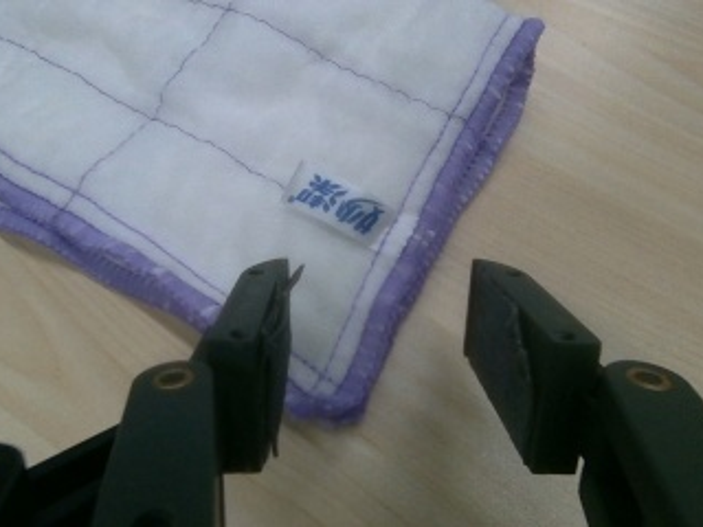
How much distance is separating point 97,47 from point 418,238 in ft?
0.430

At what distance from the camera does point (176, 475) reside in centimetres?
4.9

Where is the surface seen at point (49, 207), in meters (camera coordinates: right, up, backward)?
(-0.088, 0.016, -0.135)

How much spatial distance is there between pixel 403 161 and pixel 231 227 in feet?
0.173

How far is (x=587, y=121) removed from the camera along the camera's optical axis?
152 mm

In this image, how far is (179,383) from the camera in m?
0.065

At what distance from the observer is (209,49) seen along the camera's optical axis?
16.1 centimetres

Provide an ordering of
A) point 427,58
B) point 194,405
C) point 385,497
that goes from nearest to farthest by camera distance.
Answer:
point 194,405
point 385,497
point 427,58

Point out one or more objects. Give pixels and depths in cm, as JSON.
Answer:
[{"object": "small blue-printed label", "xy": [341, 205], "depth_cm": 13.4}]

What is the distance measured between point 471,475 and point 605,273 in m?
0.065

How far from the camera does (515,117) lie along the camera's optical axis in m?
0.149

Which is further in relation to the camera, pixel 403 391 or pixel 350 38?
pixel 350 38

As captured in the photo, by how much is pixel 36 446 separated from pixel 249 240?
0.073 metres

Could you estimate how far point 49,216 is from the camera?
0.134 metres

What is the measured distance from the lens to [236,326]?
0.073 m

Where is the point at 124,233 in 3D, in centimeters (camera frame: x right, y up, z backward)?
(-6.5, 0.8, -13.4)

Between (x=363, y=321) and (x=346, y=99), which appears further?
(x=346, y=99)

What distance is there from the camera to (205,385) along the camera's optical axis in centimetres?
6.3
